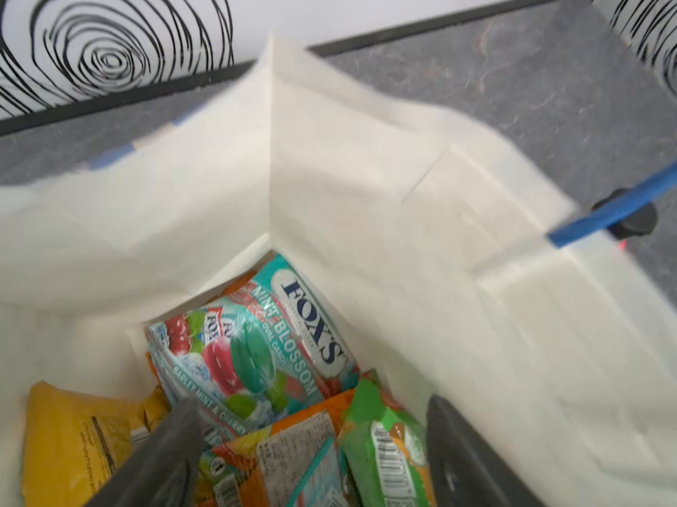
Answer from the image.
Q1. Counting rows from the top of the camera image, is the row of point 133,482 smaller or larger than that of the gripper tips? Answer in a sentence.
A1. The row number is larger for point 133,482.

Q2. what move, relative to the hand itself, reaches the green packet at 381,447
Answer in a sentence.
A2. The green packet at 381,447 is 3.4 centimetres to the right, 8.5 centimetres down and 4.3 centimetres forward.

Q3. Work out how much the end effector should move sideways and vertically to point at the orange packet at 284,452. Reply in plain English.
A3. 2.1 centimetres to the left and 16.9 centimetres down to line up with the orange packet at 284,452.

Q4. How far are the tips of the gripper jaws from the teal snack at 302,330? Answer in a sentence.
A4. The fingertips are 19.7 centimetres from the teal snack at 302,330.

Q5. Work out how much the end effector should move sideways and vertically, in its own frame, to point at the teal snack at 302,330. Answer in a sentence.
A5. In the end effector's frame, pointing the fingers straight at the teal snack at 302,330 calls for a shift of 0.8 centimetres to the left and 12.0 centimetres down.

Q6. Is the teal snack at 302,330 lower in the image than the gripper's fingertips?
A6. No.

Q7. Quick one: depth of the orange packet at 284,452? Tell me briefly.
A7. Depth: 25.1 centimetres.

